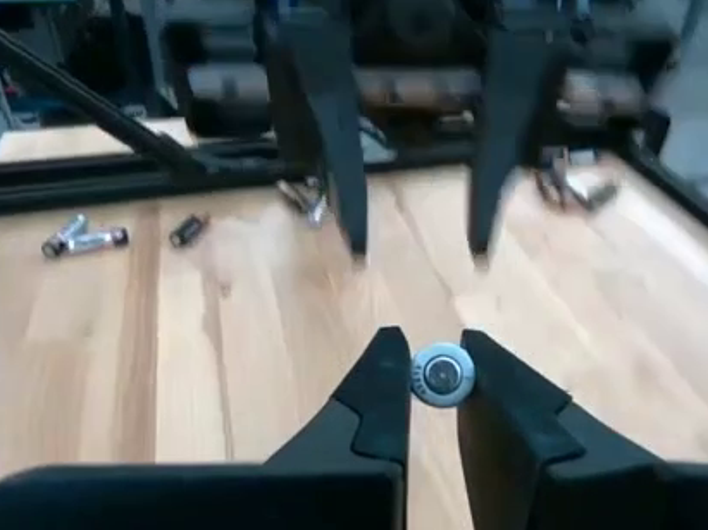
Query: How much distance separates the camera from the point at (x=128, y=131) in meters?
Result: 0.53 meters
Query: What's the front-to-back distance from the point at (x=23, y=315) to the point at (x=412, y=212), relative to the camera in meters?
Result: 0.13 meters
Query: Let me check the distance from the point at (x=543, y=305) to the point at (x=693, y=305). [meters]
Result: 0.13 meters
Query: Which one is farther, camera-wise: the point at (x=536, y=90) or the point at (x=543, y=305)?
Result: the point at (x=543, y=305)
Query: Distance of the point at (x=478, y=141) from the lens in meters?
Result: 0.17 meters
